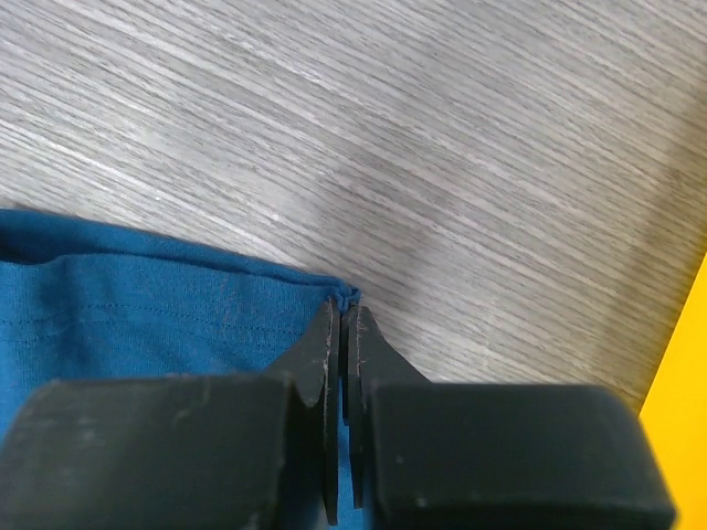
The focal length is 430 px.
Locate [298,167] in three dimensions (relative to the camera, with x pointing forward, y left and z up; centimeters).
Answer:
(14.1, 1.8, 3.2)

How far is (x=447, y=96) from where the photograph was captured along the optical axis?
139mm

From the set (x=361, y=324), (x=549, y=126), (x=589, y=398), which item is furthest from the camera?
(x=549, y=126)

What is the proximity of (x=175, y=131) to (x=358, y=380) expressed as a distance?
103 mm

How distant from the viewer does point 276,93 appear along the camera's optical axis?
137mm

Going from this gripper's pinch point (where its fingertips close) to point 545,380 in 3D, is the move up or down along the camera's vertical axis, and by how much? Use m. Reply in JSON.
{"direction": "down", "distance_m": 0.025}

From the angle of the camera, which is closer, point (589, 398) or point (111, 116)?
point (589, 398)

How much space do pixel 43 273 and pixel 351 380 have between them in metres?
0.111

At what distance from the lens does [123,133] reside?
0.451ft

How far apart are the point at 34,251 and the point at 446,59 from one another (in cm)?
14.8

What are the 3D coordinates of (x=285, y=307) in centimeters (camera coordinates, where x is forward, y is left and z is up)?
(14.7, 2.4, -1.5)

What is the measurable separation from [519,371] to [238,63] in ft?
0.467

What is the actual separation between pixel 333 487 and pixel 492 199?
0.351 feet

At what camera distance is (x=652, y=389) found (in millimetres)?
159

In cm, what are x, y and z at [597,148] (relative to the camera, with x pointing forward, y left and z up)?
(14.3, -8.1, 3.9)

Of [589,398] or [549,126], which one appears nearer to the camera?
[589,398]

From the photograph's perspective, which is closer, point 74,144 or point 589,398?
point 589,398

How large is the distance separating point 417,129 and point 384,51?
1.03 inches

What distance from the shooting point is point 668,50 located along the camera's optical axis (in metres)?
0.138

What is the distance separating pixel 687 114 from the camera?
142 millimetres

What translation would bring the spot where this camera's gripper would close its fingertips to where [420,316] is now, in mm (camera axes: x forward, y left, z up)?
(3, -26, 0)

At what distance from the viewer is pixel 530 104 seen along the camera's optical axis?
5.51 inches

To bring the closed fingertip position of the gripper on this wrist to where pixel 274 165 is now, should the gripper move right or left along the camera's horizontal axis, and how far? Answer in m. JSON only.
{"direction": "left", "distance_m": 0.023}

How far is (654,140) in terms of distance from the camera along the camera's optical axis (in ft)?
0.470

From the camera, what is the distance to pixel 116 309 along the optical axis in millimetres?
143

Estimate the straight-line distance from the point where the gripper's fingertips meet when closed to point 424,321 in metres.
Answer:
0.028

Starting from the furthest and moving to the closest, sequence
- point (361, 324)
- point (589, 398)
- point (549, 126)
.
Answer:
point (549, 126) > point (361, 324) > point (589, 398)
